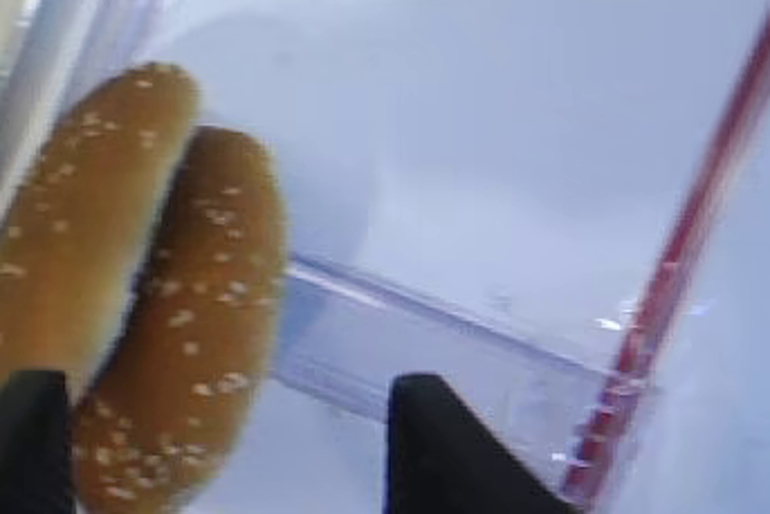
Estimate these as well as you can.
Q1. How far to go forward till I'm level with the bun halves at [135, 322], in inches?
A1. 3.8 in more.

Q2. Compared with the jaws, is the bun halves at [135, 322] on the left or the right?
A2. For the bun halves at [135, 322], it's left.

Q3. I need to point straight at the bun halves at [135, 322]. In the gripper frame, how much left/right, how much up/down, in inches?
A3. Move 0.7 in to the left and 1.5 in down.

